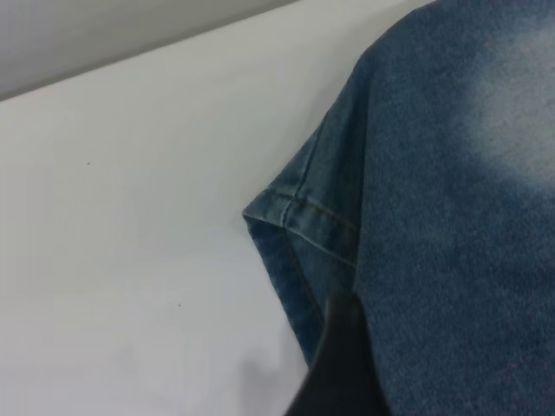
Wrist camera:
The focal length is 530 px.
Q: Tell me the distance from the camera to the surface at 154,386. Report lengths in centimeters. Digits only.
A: 27.5
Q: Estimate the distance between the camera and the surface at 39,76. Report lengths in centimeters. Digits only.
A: 35.2
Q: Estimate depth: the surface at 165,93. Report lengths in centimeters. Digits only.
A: 30.9
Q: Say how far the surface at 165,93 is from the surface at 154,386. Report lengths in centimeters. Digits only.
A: 16.3
